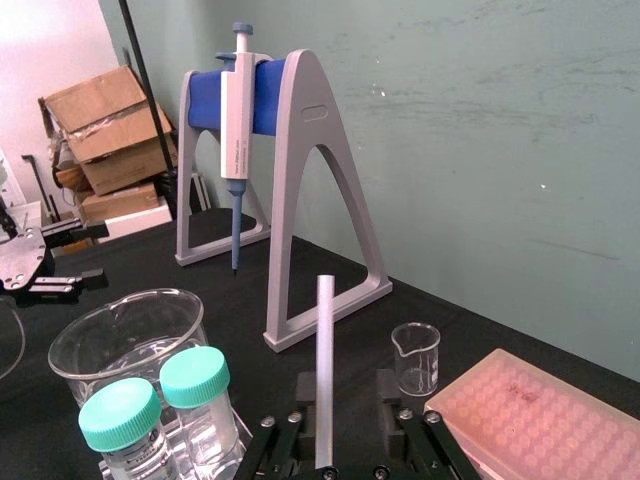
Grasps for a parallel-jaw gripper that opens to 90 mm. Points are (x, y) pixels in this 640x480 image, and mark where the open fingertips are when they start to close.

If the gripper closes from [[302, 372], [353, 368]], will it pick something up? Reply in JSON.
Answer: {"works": true}

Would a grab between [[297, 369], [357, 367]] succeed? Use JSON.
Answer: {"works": true}

